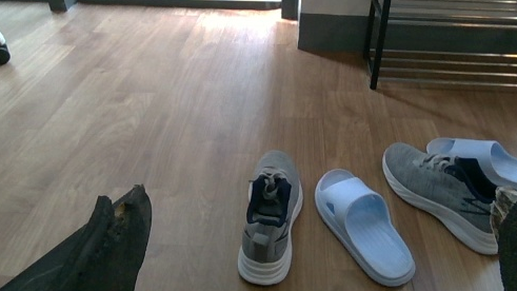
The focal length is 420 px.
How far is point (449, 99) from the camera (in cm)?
105.5
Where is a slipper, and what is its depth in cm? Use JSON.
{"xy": [354, 211], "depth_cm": 70.8}
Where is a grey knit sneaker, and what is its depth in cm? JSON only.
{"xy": [446, 186], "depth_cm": 73.2}
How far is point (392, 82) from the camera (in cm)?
113.2
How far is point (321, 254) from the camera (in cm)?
69.0
